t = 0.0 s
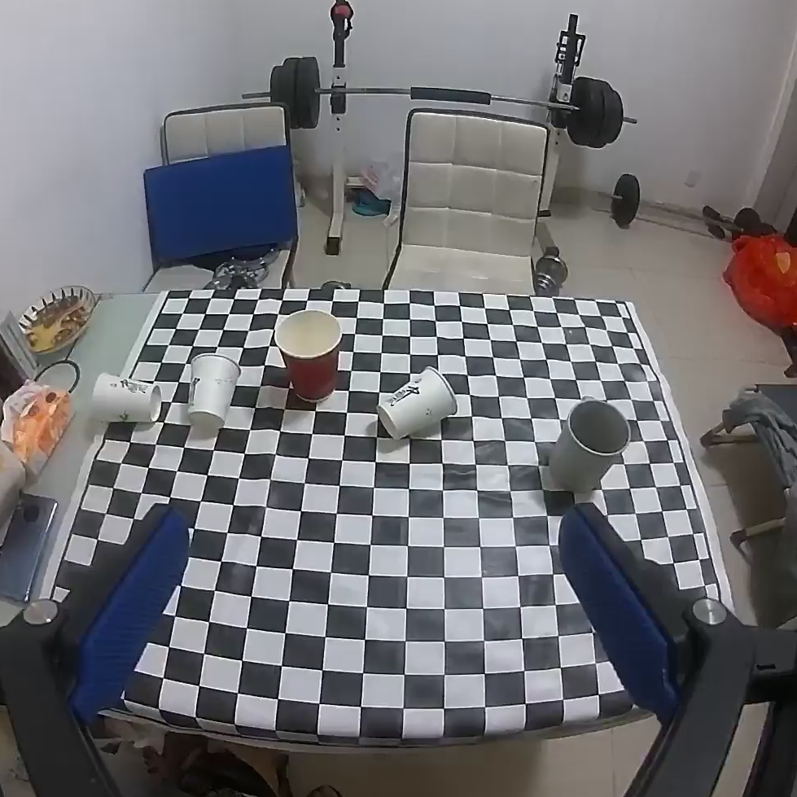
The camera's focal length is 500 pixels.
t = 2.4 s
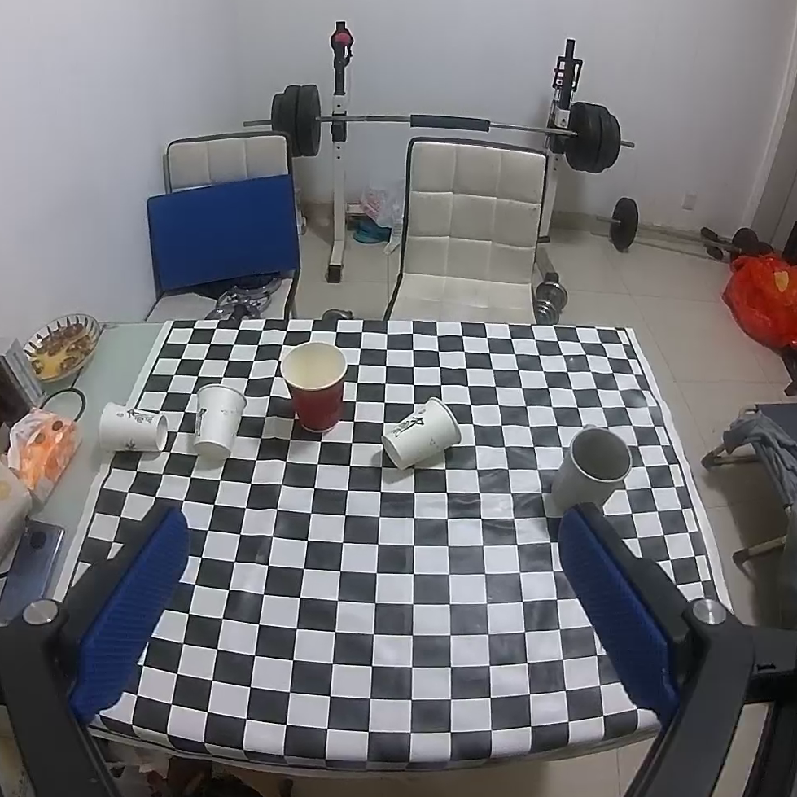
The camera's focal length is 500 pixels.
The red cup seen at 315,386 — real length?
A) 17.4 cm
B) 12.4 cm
B) 12.4 cm
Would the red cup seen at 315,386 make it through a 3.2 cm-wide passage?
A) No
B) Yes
A) No
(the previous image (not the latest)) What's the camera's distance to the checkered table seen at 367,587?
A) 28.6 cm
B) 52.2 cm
B) 52.2 cm
